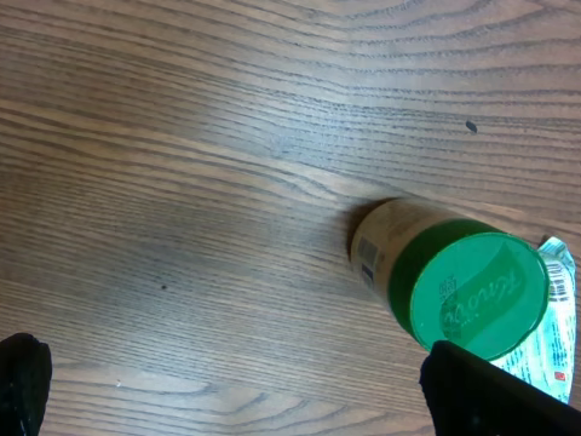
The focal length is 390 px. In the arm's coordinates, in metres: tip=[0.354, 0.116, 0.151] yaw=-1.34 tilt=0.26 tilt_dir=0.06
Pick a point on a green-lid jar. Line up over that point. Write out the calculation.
Green-lid jar: pixel (455, 274)
Where the gripper would land: (220, 222)
Error right in the image ≈ 0.104 m
Error up in the image ≈ -0.006 m
Image right, in the arm's axes = (cos(yaw), sin(yaw)) = (cos(-1.34), sin(-1.34)) = (0.229, -0.973)
Image up, in the arm's axes = (-sin(yaw), cos(yaw)) = (0.973, 0.229)
Move = error right × image right + error up × image up = 0.104 × (0.229, -0.973) + (-0.006) × (0.973, 0.229) = (0.018, -0.103) m
New position = tip + move = (0.354, 0.116) + (0.018, -0.103) = (0.372, 0.013) m
Length of the move = √(0.018² + (-0.103)²) = 0.105 m
Lined up before the move (within 0.02 m)? 0.105 ≥ 0.02, so no
